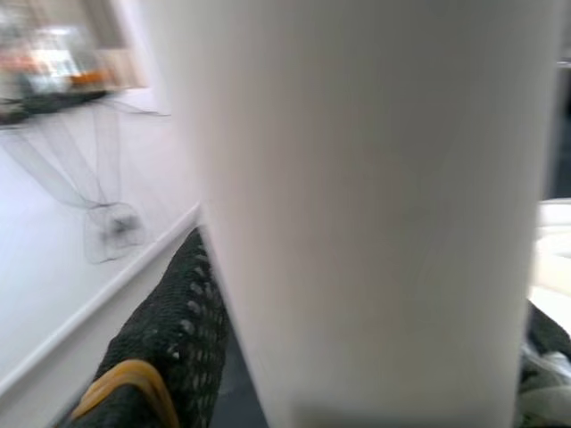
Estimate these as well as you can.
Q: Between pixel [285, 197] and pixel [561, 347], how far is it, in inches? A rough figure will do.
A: around 2 inches
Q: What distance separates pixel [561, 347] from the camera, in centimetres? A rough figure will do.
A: around 6 centimetres
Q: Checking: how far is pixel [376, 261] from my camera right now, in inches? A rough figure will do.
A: around 2 inches
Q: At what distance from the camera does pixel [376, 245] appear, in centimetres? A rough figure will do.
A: around 5 centimetres
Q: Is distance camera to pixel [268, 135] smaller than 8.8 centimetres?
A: yes
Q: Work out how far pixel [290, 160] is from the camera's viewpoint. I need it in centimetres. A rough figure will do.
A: around 4 centimetres
